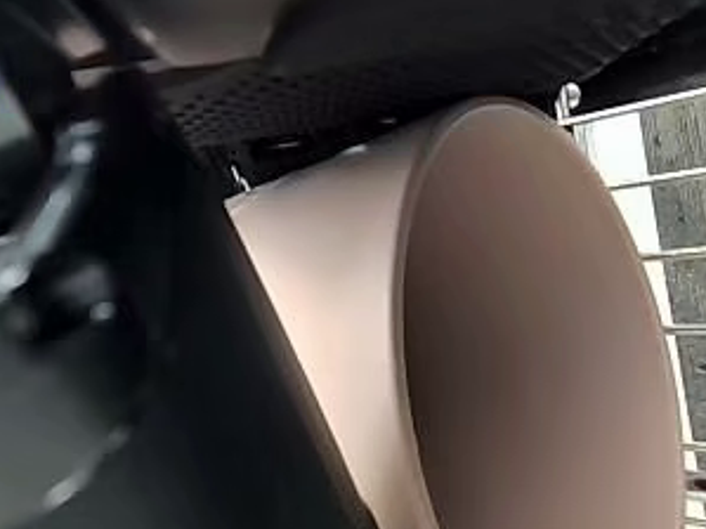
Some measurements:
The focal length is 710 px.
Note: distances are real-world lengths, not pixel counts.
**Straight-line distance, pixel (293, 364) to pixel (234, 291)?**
1.1 cm

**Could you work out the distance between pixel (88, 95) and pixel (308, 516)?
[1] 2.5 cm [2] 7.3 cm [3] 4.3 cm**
3

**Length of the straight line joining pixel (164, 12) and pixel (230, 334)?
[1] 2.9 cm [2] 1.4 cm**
1

